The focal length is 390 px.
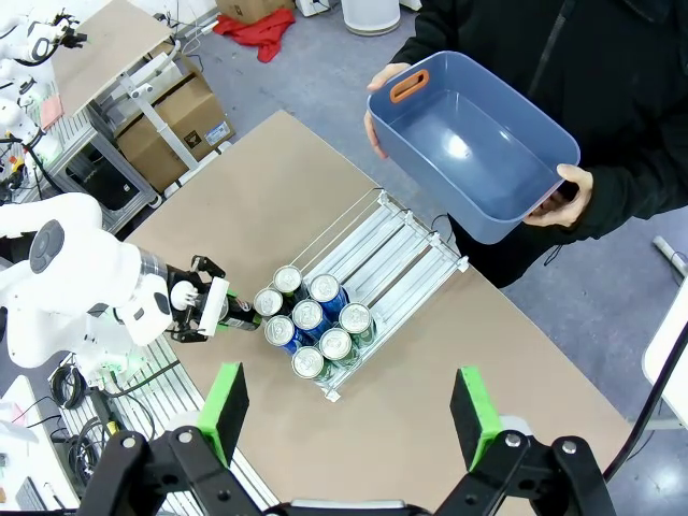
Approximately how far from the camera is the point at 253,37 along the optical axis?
2462mm

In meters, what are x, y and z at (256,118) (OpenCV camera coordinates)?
(-0.527, -0.894, 2.189)

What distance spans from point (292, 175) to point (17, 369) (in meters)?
2.540

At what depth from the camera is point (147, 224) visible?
3.093 feet

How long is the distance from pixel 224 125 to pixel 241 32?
109.7 cm

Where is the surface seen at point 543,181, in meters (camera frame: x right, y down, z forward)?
(0.312, -0.133, 0.539)

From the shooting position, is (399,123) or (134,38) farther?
(134,38)

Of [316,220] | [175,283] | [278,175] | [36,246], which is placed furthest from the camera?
[278,175]

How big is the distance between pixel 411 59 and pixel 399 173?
1.281 meters

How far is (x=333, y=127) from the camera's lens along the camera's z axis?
2060mm

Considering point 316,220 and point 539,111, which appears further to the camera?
point 316,220

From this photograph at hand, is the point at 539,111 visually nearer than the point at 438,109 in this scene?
Yes

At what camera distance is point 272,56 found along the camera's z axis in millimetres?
2399

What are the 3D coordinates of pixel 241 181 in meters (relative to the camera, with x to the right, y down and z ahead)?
(-0.256, -0.214, 0.933)

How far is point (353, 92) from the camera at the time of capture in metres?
2.130

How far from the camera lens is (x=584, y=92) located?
0.458 metres

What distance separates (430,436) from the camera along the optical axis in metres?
0.651

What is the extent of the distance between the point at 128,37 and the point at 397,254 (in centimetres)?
166.8

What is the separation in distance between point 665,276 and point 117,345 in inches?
92.43

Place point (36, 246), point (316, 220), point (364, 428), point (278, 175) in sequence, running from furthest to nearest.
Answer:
1. point (278, 175)
2. point (316, 220)
3. point (364, 428)
4. point (36, 246)

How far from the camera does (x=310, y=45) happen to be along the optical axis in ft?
7.802

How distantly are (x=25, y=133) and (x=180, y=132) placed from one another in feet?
2.825

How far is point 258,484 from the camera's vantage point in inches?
30.87
